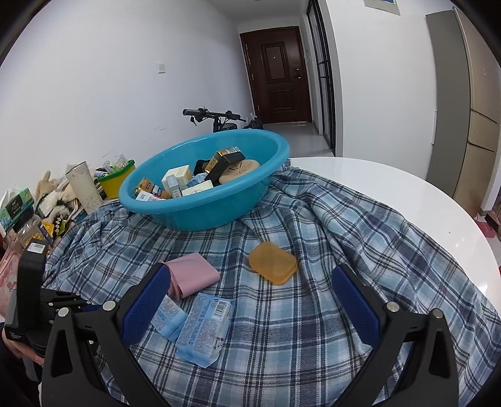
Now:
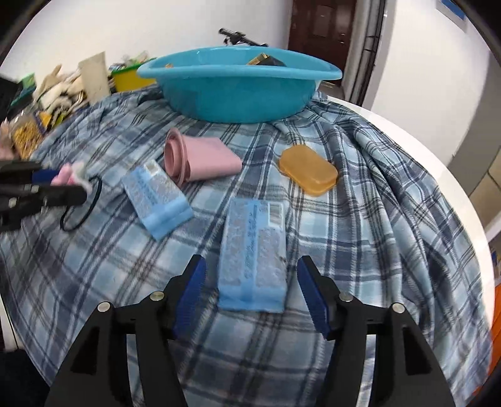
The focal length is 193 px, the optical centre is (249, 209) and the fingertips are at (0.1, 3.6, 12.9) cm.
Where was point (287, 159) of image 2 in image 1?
[254, 258]
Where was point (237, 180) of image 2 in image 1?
[219, 286]
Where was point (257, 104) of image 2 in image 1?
[226, 207]
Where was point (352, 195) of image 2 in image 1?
[309, 278]
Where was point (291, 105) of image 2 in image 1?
[252, 200]
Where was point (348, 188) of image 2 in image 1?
[305, 272]
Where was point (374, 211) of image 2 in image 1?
[332, 283]
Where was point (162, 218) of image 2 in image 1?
[172, 328]
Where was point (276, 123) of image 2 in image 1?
[244, 219]
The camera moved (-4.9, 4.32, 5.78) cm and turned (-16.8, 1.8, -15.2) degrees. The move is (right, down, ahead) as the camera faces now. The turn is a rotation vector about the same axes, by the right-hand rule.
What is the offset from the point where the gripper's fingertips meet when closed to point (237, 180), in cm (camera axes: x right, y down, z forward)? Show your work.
Match in image 1: (219, 286)
Lens distortion: too large to triangulate
Depth ≈ 18.9 cm
Right of the camera = (x − centre x) × depth ÷ focal length = (237 − 249) × 18.9 ÷ 193 = -1.2 cm
Down from the camera = (y − centre y) × depth ÷ focal length = (180 − 209) × 18.9 ÷ 193 = -2.8 cm
Offset = (right, down, depth) − fingertips = (-1.2, -2.8, 18.9) − (0.1, 3.6, 12.9) = (-1.3, -6.4, 6.0) cm
If I closed now, would that point be between the fingertips? no
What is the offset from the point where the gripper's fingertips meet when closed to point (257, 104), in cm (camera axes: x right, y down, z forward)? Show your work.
Match in image 1: (226, 207)
Lens distortion: too large to triangulate
Depth ≈ 22.0 cm
Right of the camera ≈ 1.1 cm
Down from the camera ≈ -13.4 cm
Offset = (right, down, depth) − fingertips = (1.1, -13.4, 22.0) − (0.1, 3.6, 12.9) = (1.0, -17.0, 9.1) cm
If I closed now, would that point be between the fingertips? no
